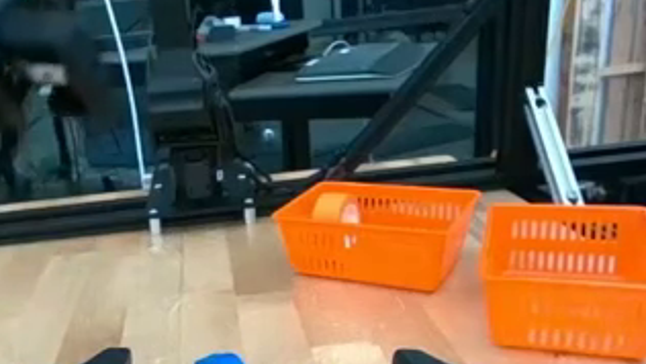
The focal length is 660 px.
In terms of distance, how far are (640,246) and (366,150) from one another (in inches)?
14.66

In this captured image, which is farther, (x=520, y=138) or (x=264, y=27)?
(x=264, y=27)

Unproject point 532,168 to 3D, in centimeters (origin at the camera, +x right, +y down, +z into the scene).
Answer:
(23.1, -1.2, 81.2)

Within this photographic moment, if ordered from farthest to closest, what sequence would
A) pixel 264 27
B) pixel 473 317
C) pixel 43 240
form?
pixel 264 27, pixel 43 240, pixel 473 317

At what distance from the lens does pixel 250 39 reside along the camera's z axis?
1576 mm

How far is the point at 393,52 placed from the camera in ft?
5.51

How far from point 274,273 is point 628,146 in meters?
0.50

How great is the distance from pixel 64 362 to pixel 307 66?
1.20 m

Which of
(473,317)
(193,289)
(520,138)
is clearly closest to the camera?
(473,317)

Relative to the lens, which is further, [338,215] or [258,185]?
[258,185]

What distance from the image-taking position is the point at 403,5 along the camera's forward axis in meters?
3.25

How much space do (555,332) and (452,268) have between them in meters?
0.15

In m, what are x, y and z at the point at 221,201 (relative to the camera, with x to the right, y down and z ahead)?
(-0.118, 0.022, 0.761)

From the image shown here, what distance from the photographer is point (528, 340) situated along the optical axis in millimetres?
469

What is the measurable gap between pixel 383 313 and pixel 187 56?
347 mm

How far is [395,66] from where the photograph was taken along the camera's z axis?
57.32 inches

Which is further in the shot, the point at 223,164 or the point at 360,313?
the point at 223,164

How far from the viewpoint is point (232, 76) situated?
1373mm

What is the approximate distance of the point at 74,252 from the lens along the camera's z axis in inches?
27.05

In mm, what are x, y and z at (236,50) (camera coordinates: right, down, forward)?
(-185, -272, 1408)

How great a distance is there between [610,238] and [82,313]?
0.43 meters

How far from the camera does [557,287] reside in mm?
449

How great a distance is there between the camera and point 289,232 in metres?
0.60
